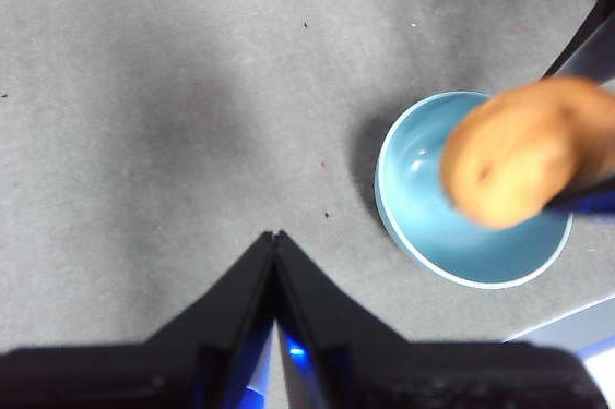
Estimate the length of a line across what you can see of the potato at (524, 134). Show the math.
True size ≈ 4.8 cm
Edge pixels: (501, 93), (557, 192)
Size in the image = √((557 - 501)² + (192 - 93)²) = 114 px
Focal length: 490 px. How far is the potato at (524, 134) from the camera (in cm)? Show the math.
Distance from the camera = focal length · true size / size in the image = 490 · 4.8 / 114 = 20.6 cm
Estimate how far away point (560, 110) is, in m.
0.207
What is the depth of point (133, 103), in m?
0.346
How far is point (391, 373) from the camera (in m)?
0.053
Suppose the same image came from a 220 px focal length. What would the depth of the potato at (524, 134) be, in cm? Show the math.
Distance from the camera = focal length · true size / size in the image = 220 · 4.8 / 114 = 9.3 cm
